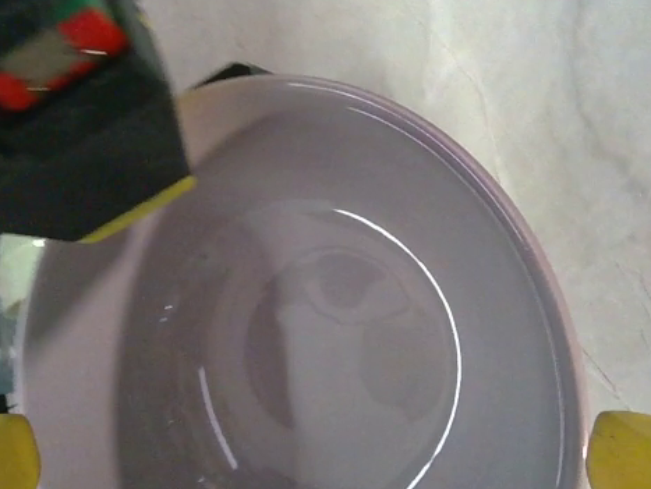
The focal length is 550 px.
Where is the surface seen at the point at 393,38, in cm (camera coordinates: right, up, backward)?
(4.0, 12.2, -32.3)

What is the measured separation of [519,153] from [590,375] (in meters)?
0.115

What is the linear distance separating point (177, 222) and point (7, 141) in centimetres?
11.1

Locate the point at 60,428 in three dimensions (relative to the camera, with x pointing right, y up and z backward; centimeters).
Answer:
(-8.2, -5.7, -16.7)

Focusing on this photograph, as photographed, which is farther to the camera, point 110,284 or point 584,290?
point 584,290

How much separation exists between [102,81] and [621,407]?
0.271 meters

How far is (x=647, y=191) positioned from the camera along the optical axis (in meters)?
0.256

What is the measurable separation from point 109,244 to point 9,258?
94 millimetres

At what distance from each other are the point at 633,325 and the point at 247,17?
1.008 feet

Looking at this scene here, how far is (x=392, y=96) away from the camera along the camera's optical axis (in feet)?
1.061

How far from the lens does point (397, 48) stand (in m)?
0.322

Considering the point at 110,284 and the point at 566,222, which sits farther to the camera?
the point at 566,222

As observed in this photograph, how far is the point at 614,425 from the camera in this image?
0.289 feet

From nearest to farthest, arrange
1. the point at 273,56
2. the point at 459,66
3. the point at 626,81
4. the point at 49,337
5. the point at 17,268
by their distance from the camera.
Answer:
the point at 49,337 → the point at 17,268 → the point at 626,81 → the point at 459,66 → the point at 273,56

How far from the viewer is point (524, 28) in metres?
0.284

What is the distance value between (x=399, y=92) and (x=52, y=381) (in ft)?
0.787

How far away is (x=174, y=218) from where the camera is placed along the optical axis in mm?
187

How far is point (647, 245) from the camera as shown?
0.839ft

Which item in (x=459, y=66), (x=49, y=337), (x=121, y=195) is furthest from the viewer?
(x=459, y=66)

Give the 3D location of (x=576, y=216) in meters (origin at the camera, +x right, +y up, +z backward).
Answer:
(0.123, 0.014, -0.271)

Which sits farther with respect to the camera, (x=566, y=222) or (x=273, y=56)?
(x=273, y=56)

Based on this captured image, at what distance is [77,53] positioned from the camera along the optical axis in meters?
0.072

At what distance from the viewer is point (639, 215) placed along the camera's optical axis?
0.257 metres
